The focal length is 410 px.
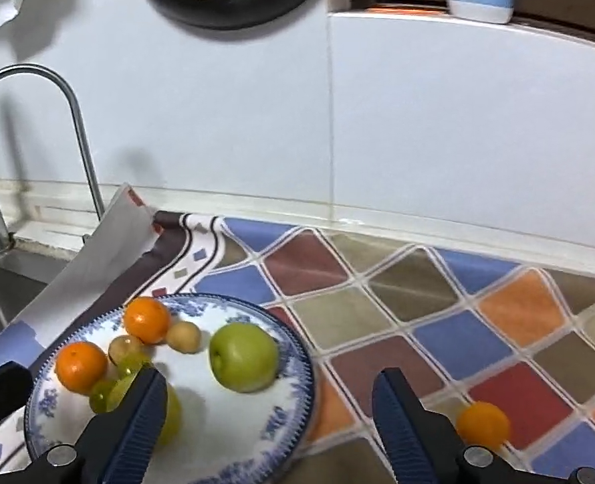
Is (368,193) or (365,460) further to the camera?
(368,193)

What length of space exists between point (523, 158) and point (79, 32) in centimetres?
49.6

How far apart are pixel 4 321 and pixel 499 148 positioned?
546 millimetres

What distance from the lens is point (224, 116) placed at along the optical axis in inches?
15.76

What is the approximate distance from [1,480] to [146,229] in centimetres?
40.8

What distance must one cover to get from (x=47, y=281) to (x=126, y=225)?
0.146 meters

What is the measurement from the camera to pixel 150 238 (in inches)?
17.78

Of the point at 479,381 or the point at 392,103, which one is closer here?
the point at 479,381

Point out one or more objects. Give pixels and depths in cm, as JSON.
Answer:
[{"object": "checkered mat", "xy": [565, 339], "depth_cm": 31.0}]

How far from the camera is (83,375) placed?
0.842 ft

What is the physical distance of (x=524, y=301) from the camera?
0.335 m

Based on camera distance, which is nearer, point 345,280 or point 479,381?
point 479,381

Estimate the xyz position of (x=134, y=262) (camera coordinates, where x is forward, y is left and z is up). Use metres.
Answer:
(0.430, 0.180, -0.022)

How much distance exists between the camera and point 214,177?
442mm

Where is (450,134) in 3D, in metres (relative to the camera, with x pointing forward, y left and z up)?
(0.337, -0.135, 0.094)

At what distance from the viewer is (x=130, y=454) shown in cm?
8.0

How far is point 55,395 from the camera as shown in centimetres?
25.8

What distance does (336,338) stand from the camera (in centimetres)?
33.0
